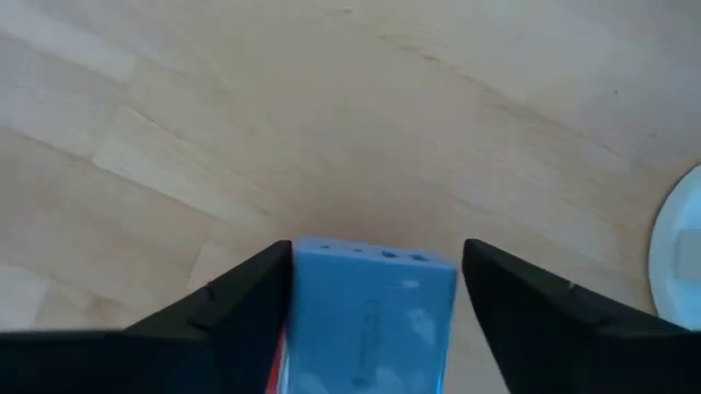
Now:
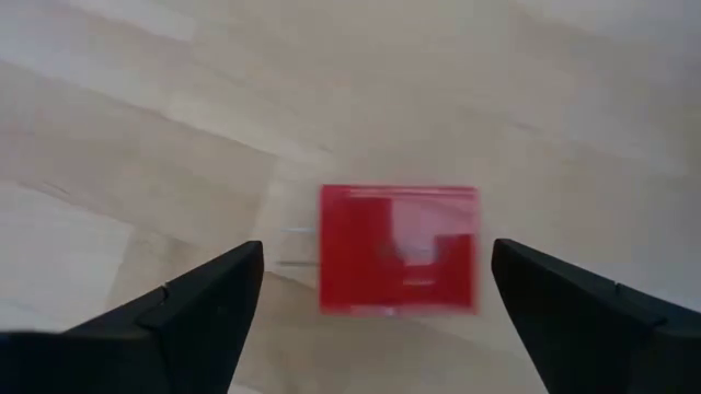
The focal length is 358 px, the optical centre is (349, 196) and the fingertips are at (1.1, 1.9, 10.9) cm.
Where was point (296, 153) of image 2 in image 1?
[234, 214]
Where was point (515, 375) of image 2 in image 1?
out of view
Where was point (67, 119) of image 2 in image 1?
out of view
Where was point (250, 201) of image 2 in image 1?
[183, 262]
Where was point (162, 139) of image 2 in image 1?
[89, 189]
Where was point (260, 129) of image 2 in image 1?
[197, 186]
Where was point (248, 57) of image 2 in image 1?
[189, 105]
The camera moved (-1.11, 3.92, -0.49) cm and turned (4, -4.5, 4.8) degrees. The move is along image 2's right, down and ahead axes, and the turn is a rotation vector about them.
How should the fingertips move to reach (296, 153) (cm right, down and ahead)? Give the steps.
Same point in image 1: (234, 214)
Lens distortion: small
Without the rotation = (234, 214) rotated by (-4, 4.5, -4.8) degrees = (267, 247)
Disparity in y = 247 - 153 = 94 px
Pixels from centre = 247 - 196 = 51 px
Depth = (focal length * move down - pixels from centre * move ahead) / disparity = (358 * 3.92 - 51 * (-0.49)) / 94 = (1403.36 - (-24.99)) / 94 = 1428.35 / 94 = 15.2 cm
Right of the camera = (x - centre x) * depth / focal length = (296 - 349) * 15.2 / 358 = -2.3 cm
Down from the camera = (y - centre y) * depth / focal length = (153 - 196) * 15.2 / 358 = -1.8 cm
From the fingertips = (right, down, depth) - fingertips = (-2.3, -1.8, 15.2) - (1.1, 1.9, 10.9) = (-3.4, -3.7, 4.3) cm
Would the fingertips close on that exact spot? no
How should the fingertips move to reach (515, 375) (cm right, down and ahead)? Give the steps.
Same point in image 1: out of view, so can't triangulate
Depth by eye ≈ 14.6 cm
Right of the camera = (x - centre x) * depth / focal length = (515 - 349) * 14.6 / 358 = 6.8 cm
Down from the camera = (y - centre y) * depth / focal length = (375 - 196) * 14.6 / 358 = 7.3 cm
From the fingertips = (right, down, depth) - fingertips = (6.8, 7.3, 14.6) - (1.1, 1.9, 10.9) = (5.7, 5.4, 3.7) cm
Would the fingertips close on that exact spot? no
